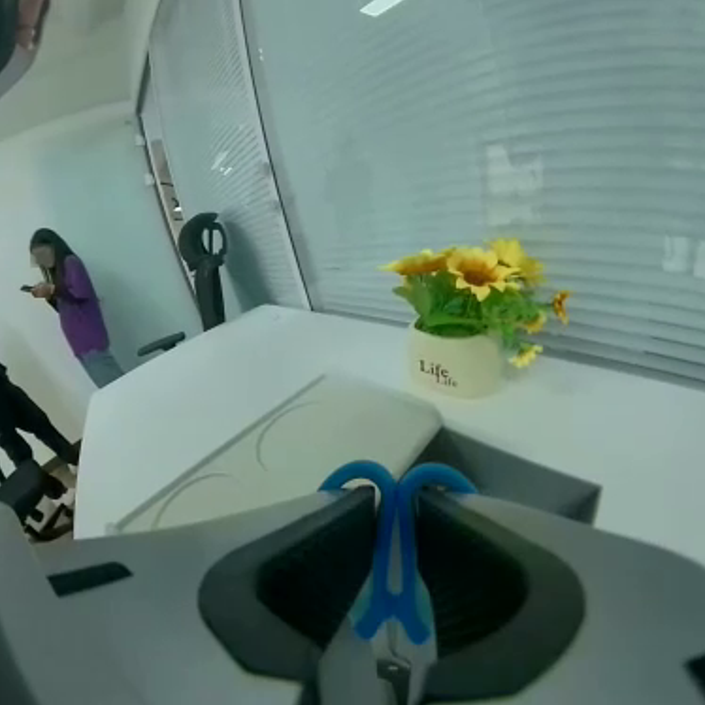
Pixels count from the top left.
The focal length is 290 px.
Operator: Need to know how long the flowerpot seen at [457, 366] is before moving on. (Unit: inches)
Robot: 4.1 inches.
